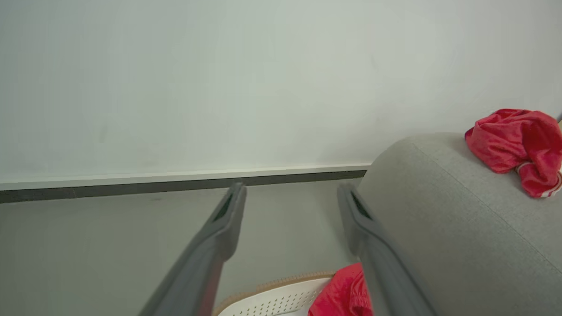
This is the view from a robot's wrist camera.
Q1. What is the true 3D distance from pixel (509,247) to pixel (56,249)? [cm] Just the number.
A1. 85.0

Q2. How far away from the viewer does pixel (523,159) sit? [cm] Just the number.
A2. 38.3

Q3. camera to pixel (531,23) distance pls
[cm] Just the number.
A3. 67.8

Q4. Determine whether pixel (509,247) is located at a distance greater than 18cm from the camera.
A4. Yes.

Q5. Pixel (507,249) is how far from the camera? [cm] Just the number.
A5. 30.9

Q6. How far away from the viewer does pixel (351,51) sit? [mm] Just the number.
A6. 581

